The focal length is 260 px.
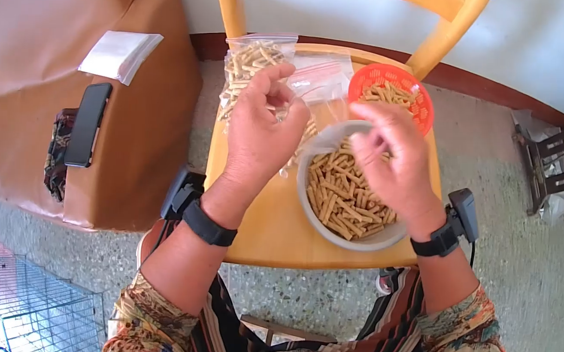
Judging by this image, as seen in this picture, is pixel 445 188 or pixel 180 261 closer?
pixel 180 261

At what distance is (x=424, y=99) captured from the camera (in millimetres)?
430

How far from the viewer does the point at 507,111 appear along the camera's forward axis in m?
0.926

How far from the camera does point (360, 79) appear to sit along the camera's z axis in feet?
1.442

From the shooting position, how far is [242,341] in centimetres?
37.4

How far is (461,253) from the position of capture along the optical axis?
10.19 inches

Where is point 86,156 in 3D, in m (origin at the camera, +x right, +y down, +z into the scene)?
(-0.351, -0.034, 0.374)

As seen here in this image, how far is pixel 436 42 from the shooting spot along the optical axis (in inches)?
14.91

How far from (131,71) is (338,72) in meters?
0.403

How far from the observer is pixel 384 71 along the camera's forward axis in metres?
0.448

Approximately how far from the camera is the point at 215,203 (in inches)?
10.23

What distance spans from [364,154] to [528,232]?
1207 millimetres

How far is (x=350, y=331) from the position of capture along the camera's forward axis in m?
0.744

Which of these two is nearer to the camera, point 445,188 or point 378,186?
point 378,186

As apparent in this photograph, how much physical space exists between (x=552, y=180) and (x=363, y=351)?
1073 millimetres

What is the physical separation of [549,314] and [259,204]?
5.244 feet

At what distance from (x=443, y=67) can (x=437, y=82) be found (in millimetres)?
87

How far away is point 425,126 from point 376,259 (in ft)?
0.828

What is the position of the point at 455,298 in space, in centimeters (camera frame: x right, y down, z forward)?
(21.3, 15.7, 25.2)

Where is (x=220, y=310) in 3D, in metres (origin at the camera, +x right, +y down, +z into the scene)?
(-0.101, 0.205, 0.363)
